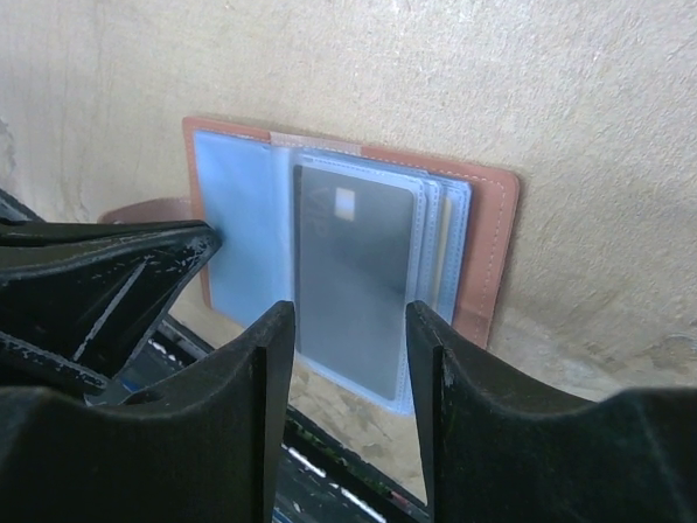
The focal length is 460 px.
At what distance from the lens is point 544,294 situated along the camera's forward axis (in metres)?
0.15

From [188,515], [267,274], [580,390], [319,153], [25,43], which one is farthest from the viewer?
[25,43]

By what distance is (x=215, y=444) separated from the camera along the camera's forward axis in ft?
0.21

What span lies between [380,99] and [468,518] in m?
0.13

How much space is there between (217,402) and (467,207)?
0.333ft

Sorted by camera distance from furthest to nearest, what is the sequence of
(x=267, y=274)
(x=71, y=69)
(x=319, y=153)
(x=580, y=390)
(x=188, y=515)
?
(x=71, y=69)
(x=267, y=274)
(x=319, y=153)
(x=580, y=390)
(x=188, y=515)

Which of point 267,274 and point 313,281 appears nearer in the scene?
point 313,281

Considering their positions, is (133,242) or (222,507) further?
(133,242)

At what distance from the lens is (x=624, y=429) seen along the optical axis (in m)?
0.03

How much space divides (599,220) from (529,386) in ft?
0.24

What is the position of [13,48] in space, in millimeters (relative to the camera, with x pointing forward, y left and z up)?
(302, 222, 141)

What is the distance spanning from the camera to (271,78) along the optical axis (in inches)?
7.24

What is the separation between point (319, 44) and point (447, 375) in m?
0.13

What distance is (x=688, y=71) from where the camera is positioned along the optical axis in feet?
0.35

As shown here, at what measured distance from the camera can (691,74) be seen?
0.11 meters

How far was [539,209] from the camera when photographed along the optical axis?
0.14 meters

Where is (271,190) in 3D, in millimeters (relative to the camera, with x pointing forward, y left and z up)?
(191, 32, 29)

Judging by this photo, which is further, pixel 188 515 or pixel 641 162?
pixel 641 162

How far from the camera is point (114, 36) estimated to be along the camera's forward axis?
0.771 ft

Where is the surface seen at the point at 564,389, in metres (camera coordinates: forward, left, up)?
(0.153, -0.073, -0.043)

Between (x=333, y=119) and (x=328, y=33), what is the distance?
0.03 metres

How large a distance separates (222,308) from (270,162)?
98 millimetres

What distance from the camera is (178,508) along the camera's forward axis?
0.06 meters
